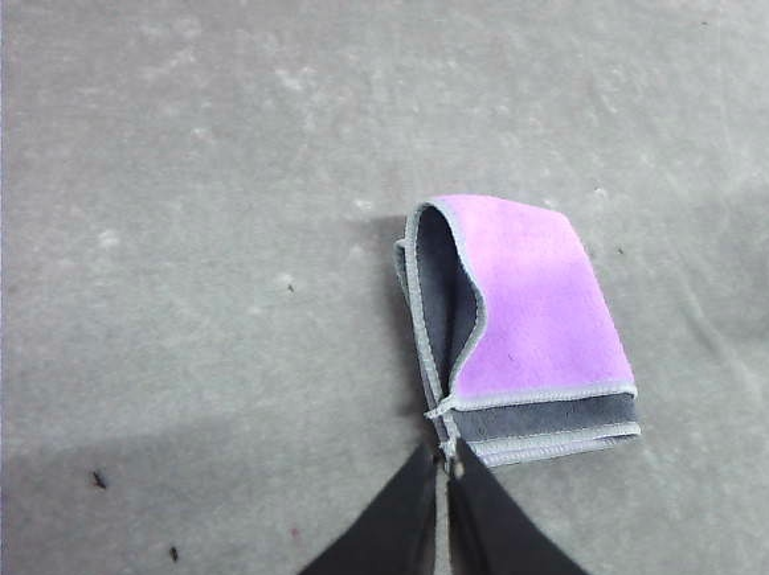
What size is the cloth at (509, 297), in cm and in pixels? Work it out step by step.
Real size ≈ 13.6 cm
Endpoints: (488, 197), (543, 456)
Size in the image = sqrt((543 - 488)^2 + (456 - 197)^2) = 265 px
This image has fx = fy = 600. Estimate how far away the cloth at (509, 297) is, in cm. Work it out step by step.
Distance from the camera = focal length * real size / size in the image = 600 * 13.6 / 265 = 30.8 cm
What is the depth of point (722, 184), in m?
0.474
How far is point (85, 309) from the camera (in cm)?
25.2
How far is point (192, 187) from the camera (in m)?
0.299
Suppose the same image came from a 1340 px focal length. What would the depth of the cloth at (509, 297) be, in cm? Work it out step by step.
Distance from the camera = focal length * real size / size in the image = 1340 * 13.6 / 265 = 68.8 cm
